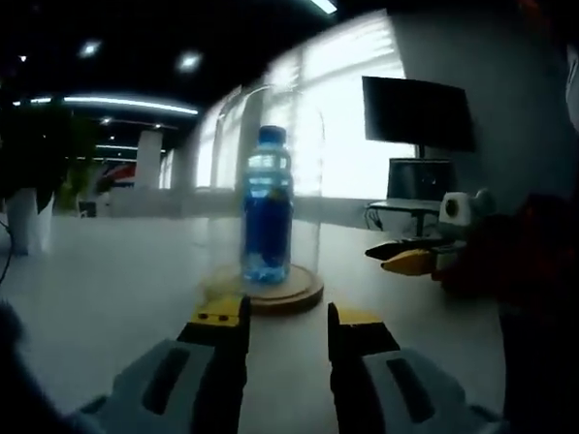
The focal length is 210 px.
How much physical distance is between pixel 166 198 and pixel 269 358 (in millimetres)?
1137

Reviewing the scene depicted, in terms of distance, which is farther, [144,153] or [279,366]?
[144,153]

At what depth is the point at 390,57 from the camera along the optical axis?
1.121m

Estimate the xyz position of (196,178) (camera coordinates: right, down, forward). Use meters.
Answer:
(-1.983, -0.798, 3.993)

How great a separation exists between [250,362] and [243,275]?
0.150m

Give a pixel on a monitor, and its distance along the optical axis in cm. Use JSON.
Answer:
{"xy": [416, 112], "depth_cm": 79.5}

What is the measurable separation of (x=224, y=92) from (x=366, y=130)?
140.60 inches

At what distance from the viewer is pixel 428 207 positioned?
0.703 meters

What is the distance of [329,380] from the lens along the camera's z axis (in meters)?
0.116

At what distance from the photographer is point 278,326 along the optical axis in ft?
0.635

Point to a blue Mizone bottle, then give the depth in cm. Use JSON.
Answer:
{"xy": [267, 219], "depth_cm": 25.3}

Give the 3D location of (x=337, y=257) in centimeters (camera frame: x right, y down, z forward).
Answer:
(11.7, 9.8, 48.4)

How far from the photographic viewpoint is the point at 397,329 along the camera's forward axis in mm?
173

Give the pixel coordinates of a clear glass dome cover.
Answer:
(273, 132)

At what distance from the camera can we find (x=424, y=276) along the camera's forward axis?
0.318 meters

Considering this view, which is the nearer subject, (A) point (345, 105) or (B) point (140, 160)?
(A) point (345, 105)

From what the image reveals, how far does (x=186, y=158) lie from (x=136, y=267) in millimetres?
5038

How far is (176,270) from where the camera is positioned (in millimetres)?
319

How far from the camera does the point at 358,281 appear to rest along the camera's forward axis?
32.2 cm

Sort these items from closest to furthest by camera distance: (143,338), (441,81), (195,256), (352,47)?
(143,338) → (195,256) → (441,81) → (352,47)
